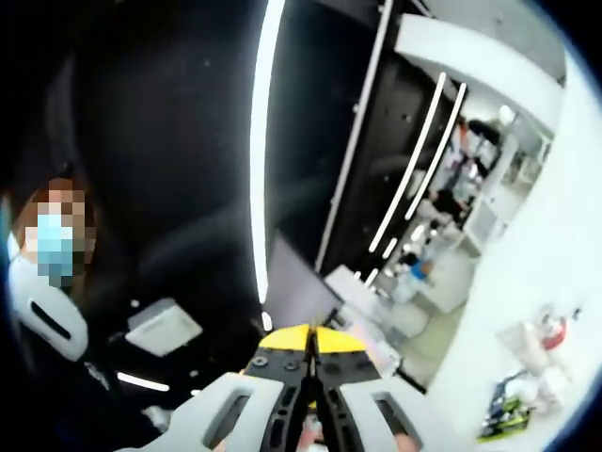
Can you tell me which is farther away, the surface at column 167, row 319 or the surface at column 425, row 349? the surface at column 425, row 349
Can you tell me which is farther away, the surface at column 181, row 219 or the surface at column 276, row 275? the surface at column 181, row 219
Can you tell me which is farther away, the surface at column 356, row 152 or the surface at column 354, row 72? the surface at column 356, row 152
Camera-to-surface at column 249, row 251 range in feet? No need to be exact. around 9 feet
